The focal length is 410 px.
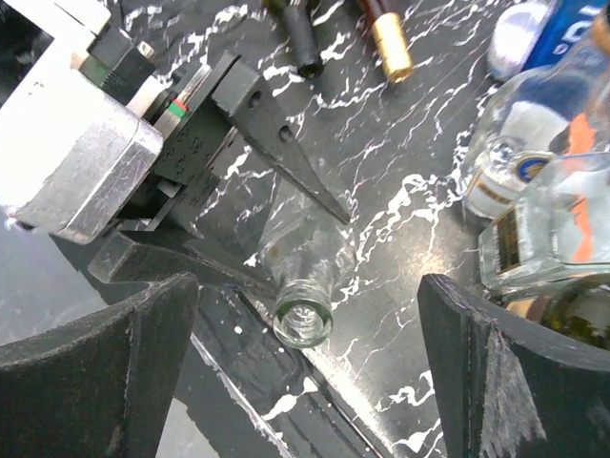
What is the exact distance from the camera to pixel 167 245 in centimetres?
19.5

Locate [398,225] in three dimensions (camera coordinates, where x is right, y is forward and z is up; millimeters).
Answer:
(99, 428, 4)

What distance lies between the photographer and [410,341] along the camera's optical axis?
0.402 m

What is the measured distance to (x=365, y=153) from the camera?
452 mm

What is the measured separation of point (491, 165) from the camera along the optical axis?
1.019ft

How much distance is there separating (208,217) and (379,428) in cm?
28.6

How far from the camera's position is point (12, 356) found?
0.076 metres

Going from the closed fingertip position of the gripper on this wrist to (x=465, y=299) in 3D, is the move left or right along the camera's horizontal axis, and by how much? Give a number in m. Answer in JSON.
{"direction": "right", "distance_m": 0.043}

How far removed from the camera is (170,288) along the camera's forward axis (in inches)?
5.03

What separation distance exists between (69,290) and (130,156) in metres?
0.432

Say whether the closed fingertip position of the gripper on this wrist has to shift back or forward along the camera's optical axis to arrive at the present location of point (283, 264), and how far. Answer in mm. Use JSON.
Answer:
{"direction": "forward", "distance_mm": 99}

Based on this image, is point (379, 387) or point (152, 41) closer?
point (379, 387)

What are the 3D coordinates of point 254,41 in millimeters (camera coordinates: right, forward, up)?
(-60, 511, 229)

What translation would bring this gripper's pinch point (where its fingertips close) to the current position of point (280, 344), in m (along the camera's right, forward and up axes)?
(-0.026, 0.279, -0.101)

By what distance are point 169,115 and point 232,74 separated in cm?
3.1

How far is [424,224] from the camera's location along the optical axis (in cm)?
42.3

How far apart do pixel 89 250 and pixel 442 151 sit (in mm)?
416

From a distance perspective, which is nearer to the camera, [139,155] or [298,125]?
[139,155]

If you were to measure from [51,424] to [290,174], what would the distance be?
16.4 centimetres

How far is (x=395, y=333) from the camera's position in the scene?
40.6 cm

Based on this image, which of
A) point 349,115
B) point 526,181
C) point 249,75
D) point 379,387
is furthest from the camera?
point 349,115

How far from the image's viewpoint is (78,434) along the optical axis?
80 millimetres

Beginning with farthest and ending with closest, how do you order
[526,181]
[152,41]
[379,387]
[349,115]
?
[152,41] → [349,115] → [379,387] → [526,181]

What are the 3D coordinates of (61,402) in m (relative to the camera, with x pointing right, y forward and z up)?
(-0.043, 0.075, -0.031)

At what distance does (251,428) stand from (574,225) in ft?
1.136

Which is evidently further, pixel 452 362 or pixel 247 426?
pixel 247 426

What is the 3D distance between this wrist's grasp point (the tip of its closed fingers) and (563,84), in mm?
199
